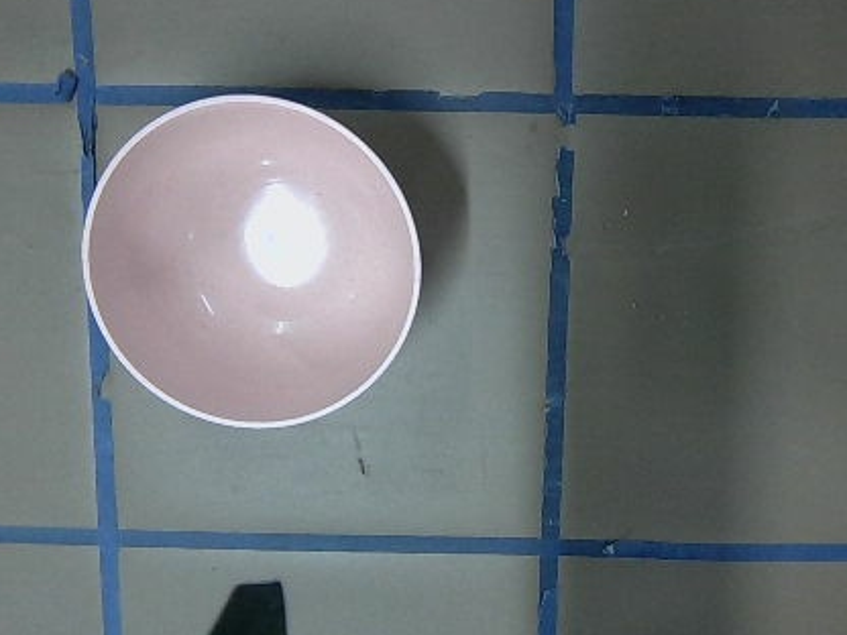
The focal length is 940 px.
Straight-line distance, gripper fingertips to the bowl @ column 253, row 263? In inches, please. 13.8in
